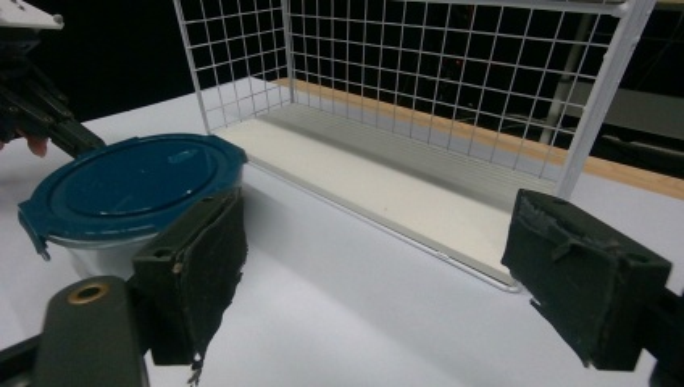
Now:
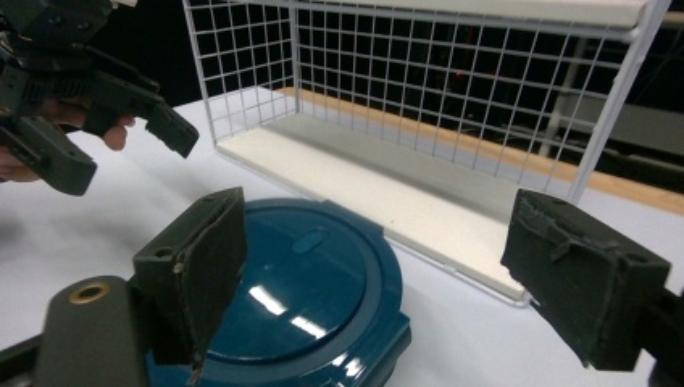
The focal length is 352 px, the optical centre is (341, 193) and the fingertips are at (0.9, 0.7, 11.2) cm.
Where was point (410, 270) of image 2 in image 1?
[401, 256]
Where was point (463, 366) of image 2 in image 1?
[455, 351]
